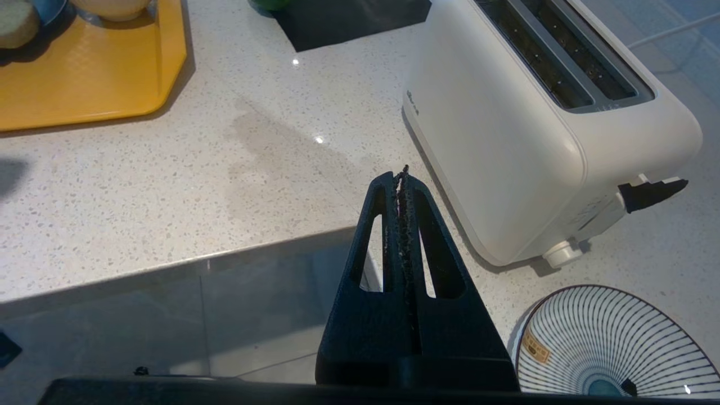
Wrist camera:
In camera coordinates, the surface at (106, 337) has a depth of 103.4 cm.
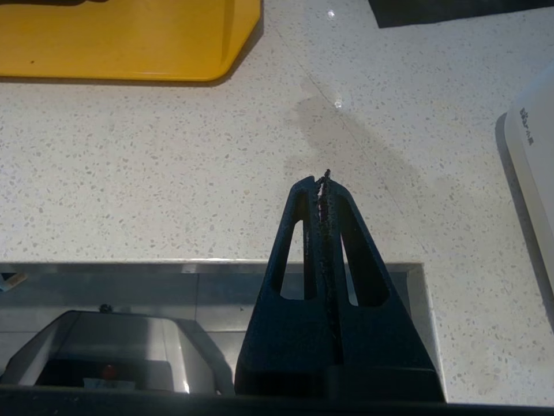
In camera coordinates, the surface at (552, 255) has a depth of 28.4 cm.
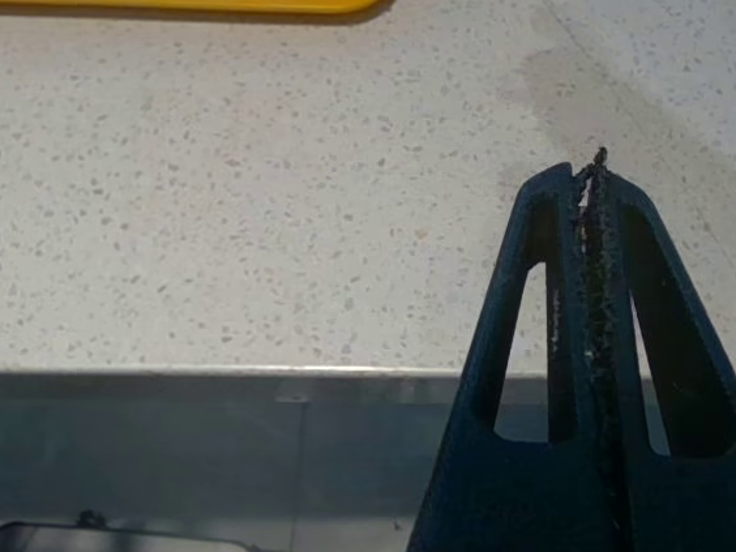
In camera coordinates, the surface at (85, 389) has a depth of 35.2 cm.
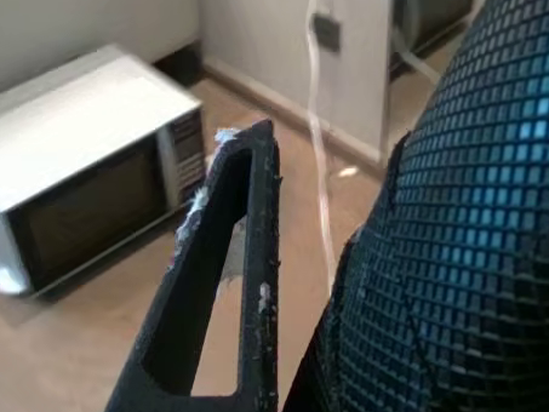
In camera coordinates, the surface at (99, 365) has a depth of 148.9 cm.
